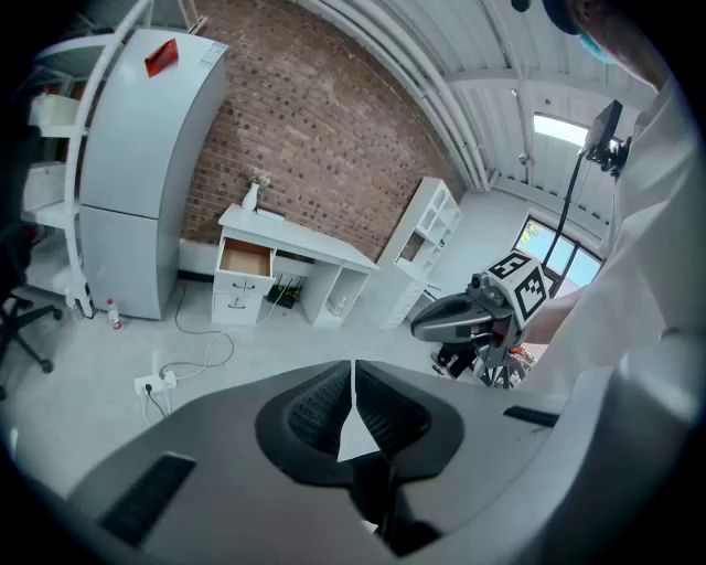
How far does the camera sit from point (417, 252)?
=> 281.9 centimeters
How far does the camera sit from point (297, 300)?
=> 183.0 centimeters
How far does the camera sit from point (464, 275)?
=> 267.4 centimeters
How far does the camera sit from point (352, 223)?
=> 191.1 centimeters
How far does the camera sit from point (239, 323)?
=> 114.7 centimeters
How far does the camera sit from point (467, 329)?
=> 19.5 centimeters
